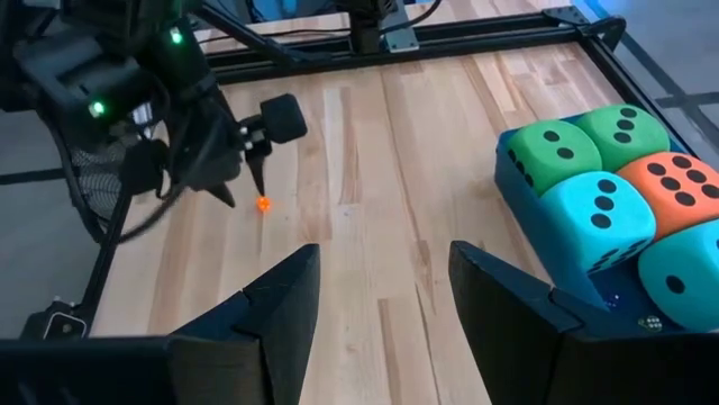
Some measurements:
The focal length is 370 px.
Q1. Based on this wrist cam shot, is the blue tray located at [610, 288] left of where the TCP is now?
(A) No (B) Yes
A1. A

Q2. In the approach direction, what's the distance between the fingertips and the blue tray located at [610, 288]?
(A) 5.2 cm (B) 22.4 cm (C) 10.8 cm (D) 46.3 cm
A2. B

